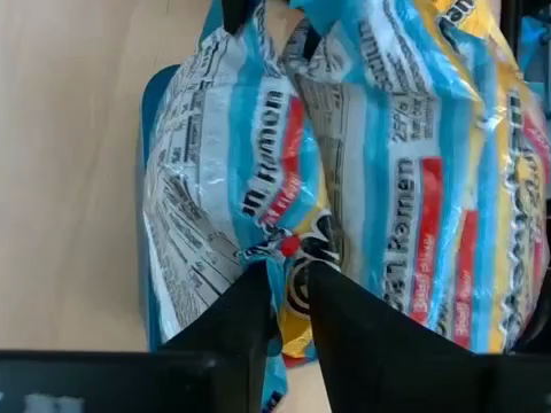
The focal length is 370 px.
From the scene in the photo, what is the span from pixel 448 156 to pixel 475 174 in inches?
0.49

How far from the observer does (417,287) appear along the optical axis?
4.29 inches

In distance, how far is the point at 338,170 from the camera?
10.8 cm

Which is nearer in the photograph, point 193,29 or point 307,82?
point 307,82

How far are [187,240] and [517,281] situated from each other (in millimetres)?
107

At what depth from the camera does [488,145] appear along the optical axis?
11.5 cm

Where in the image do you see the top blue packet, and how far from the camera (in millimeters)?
(433, 172), 107 millimeters

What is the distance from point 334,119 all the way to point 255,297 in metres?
0.057

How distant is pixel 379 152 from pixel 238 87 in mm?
43

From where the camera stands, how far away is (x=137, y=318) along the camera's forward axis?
19.1cm

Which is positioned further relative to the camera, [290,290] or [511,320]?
[511,320]

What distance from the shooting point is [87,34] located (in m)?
0.190

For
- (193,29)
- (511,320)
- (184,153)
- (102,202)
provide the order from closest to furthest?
(184,153), (511,320), (102,202), (193,29)

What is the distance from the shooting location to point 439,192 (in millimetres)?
108

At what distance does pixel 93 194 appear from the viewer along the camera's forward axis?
18.5cm

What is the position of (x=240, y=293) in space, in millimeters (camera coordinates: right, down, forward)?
(-8, 19, 81)

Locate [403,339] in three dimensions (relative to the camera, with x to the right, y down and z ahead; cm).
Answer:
(2.1, 2.2, 6.4)

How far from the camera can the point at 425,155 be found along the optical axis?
0.107 m
